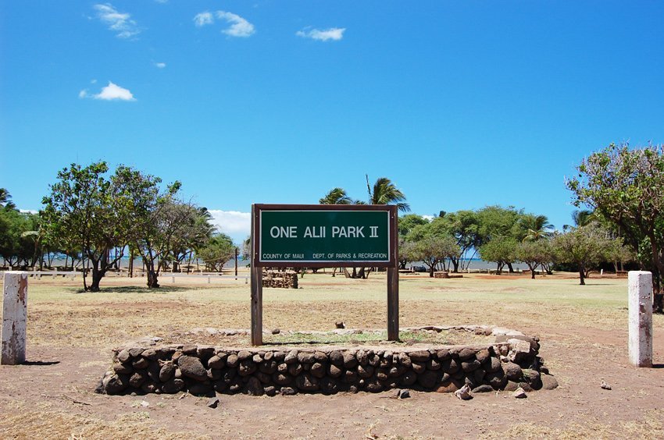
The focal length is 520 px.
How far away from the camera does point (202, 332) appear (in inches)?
330

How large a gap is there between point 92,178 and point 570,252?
3093cm

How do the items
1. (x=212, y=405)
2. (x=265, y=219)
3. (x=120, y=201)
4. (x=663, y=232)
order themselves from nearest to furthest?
(x=212, y=405) → (x=265, y=219) → (x=663, y=232) → (x=120, y=201)

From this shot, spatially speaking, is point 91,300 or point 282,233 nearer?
point 282,233

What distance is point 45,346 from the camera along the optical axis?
371 inches

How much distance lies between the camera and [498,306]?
18.0 meters

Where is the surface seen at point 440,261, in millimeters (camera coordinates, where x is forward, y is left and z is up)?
(56344, -11806, -4528)

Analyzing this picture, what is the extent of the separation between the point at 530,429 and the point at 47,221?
27.0 metres

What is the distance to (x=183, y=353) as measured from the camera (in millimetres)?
6434

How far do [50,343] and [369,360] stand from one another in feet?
22.0

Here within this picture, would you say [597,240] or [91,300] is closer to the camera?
[91,300]

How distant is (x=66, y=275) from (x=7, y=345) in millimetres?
35446

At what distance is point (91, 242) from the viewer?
89.9ft

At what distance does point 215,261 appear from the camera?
65562mm

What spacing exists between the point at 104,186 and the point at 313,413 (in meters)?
24.3

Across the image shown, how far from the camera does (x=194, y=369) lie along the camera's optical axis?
249 inches

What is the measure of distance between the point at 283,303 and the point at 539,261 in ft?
134

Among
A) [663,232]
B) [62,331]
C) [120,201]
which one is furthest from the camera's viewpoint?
[120,201]

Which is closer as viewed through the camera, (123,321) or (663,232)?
(123,321)

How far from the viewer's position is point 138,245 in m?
32.5

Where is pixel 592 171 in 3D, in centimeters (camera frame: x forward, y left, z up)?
(1680, -841, 158)

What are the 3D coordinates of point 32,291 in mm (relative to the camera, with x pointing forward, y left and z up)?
(24031, 13842, -3303)

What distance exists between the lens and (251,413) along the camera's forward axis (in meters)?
5.71
